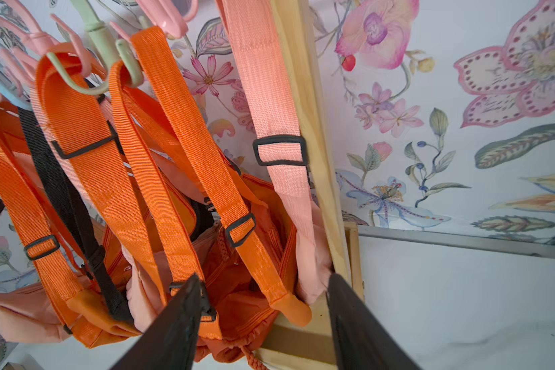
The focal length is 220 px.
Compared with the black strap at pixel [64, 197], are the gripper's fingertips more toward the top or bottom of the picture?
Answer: bottom
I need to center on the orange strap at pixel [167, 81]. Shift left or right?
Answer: left
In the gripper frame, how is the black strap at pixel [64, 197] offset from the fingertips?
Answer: left 249 millimetres, down 75 millimetres and forward 166 millimetres
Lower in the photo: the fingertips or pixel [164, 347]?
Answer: pixel [164, 347]
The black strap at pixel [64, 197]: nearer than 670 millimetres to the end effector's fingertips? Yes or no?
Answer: yes
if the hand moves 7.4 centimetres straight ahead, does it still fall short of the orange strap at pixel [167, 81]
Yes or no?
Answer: yes
